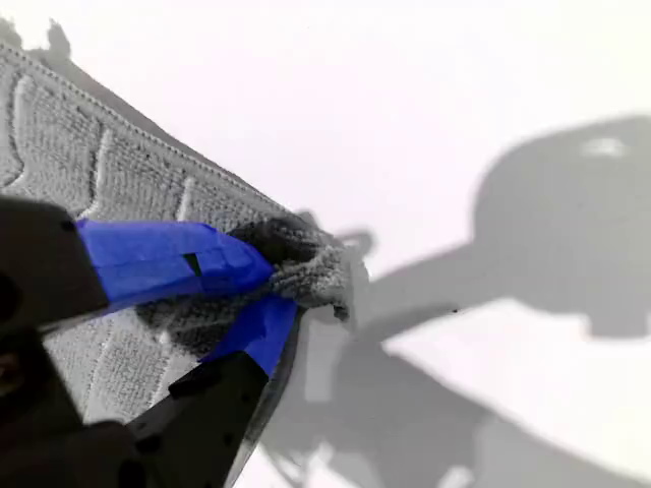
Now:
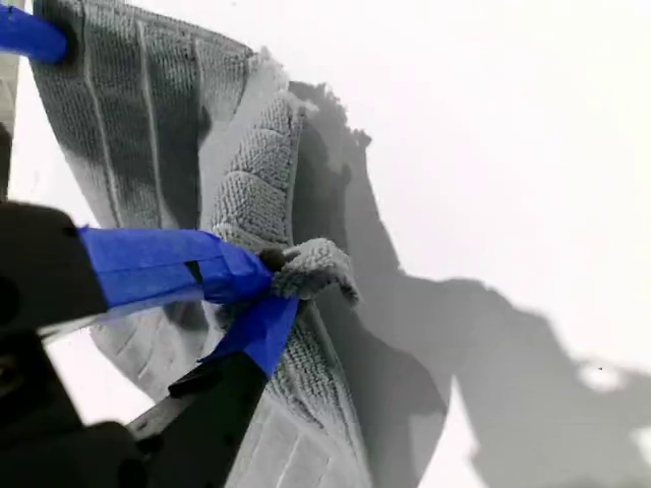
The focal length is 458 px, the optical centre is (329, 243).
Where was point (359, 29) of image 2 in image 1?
out of view
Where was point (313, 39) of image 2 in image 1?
out of view
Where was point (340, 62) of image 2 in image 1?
out of view
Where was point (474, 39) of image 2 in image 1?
out of view
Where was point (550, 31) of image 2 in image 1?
out of view
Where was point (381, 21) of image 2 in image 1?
out of view
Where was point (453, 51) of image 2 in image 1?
out of view
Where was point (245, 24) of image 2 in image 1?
out of view
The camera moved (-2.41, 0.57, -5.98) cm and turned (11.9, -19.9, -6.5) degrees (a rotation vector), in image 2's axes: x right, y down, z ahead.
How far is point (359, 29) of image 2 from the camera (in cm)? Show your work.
Same point in image 1: out of view, so can't triangulate
Estimated depth ≈ 17.1 cm
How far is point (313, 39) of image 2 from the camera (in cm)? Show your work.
Same point in image 1: out of view, so can't triangulate
Estimated depth ≈ 18.5 cm
